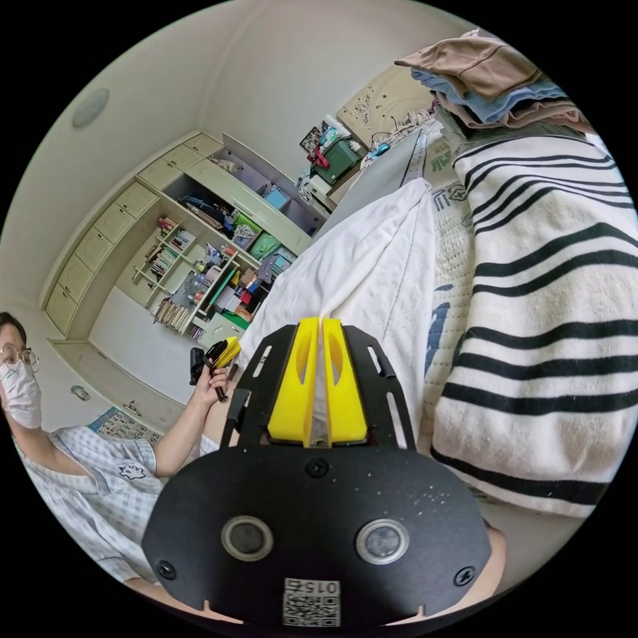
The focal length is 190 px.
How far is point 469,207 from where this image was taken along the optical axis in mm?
172

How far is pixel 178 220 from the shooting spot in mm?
2115

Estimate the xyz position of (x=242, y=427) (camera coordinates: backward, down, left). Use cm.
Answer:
(-5.8, 3.8, 2.7)

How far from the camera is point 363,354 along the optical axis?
88 mm

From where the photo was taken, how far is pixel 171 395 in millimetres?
2118

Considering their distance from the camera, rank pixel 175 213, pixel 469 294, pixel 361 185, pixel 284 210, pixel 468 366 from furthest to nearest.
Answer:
1. pixel 284 210
2. pixel 175 213
3. pixel 361 185
4. pixel 469 294
5. pixel 468 366

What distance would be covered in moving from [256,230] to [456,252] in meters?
2.820

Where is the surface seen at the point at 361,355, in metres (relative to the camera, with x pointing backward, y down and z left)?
(-0.088, 0.016, -0.022)

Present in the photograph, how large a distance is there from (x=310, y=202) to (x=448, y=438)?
102.91 inches

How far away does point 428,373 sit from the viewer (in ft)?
0.396

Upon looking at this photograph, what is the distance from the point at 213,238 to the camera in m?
2.266

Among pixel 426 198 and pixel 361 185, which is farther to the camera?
pixel 361 185

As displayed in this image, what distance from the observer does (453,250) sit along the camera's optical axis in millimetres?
170

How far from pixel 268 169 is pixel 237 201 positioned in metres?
0.787

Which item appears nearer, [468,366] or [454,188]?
[468,366]

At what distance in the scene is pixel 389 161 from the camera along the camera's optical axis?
0.697 m

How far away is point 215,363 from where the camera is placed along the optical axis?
1.551ft

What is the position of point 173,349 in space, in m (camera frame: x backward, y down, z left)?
(-2.232, 0.396, 2.061)

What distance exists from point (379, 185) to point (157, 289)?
2.919 meters

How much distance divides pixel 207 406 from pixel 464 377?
54.7 cm

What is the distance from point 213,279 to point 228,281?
8.67 inches

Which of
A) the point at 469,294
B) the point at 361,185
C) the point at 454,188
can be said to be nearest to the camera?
the point at 469,294

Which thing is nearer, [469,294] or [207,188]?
[469,294]
